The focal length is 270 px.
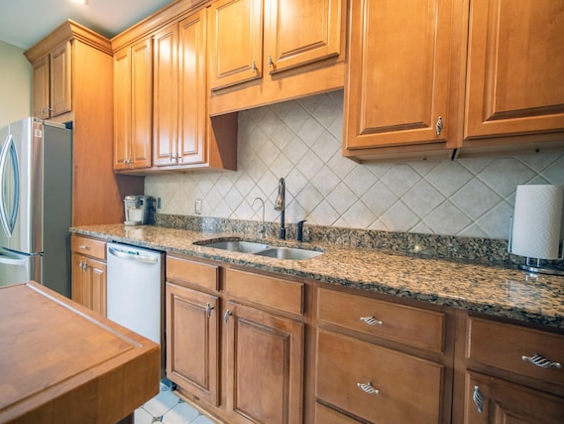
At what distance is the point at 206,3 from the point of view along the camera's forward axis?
1797 millimetres

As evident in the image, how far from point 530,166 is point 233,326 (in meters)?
1.54

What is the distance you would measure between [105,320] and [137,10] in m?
2.49

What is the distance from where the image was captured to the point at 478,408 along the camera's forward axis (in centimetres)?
81

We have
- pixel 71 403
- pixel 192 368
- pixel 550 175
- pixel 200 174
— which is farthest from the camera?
pixel 200 174

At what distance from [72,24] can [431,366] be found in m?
3.23

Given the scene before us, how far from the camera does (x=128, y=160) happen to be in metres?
2.37

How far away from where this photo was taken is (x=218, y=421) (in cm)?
147

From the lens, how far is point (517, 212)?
111 centimetres

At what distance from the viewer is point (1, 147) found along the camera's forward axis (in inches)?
90.9

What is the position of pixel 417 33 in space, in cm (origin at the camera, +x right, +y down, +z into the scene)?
(56, -73, 113)

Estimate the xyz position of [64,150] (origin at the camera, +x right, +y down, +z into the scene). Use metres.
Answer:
(-1.79, -0.51, 2.25)

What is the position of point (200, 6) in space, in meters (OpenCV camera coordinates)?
(-0.54, -1.37, 1.83)

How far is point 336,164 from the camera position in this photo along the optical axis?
5.53ft

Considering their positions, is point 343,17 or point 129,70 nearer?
point 343,17

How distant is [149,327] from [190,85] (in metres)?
1.62

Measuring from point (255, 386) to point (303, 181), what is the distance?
1180mm

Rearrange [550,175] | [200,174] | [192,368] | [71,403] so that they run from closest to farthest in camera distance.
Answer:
[71,403] → [550,175] → [192,368] → [200,174]

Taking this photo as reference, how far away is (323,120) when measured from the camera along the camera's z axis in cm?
172

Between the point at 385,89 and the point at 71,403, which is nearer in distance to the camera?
the point at 71,403

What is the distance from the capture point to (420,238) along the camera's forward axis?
4.72 ft

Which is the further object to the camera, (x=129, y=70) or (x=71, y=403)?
(x=129, y=70)

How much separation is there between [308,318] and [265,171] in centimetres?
115
